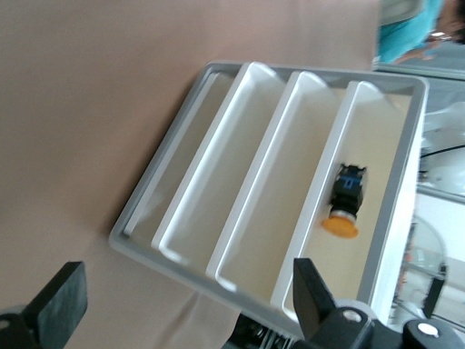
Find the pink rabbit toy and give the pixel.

No pink rabbit toy in this image.

